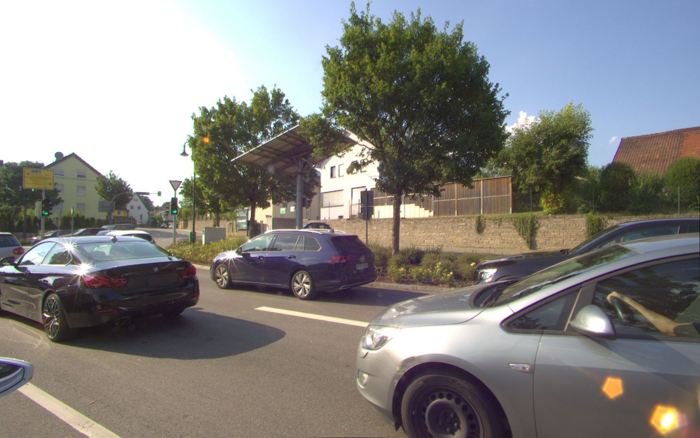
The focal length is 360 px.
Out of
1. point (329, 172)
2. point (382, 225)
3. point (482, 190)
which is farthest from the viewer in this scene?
point (329, 172)

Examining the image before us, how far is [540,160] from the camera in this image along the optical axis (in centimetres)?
1955

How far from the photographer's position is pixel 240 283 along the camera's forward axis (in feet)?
28.6

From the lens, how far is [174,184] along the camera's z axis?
81.1 feet

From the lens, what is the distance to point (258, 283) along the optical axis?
329 inches

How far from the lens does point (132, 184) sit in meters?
56.5

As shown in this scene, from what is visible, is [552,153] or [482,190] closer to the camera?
[552,153]

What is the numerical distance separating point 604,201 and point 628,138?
80.2ft

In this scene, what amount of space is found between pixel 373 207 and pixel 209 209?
20.0 meters

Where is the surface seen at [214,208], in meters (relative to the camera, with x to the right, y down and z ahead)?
(-11.35, -1.40, 29.92)

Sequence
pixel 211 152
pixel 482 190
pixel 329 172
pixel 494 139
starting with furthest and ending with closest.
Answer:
pixel 329 172 → pixel 482 190 → pixel 211 152 → pixel 494 139

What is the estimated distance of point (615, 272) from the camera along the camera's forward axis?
193 cm

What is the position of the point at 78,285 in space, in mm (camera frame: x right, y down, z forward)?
(-3463, 729, 4564)

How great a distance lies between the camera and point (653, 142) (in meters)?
34.8

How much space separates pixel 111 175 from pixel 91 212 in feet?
35.4

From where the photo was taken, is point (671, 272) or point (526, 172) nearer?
point (671, 272)

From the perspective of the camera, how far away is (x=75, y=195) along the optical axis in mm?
59139

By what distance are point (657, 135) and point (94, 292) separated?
153 ft

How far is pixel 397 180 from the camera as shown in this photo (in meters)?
10.6

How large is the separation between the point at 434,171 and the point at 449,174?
1352 millimetres

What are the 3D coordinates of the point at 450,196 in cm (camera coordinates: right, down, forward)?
(775, -216, 2761)

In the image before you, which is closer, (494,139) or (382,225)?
(494,139)

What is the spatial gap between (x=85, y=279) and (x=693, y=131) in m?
46.3
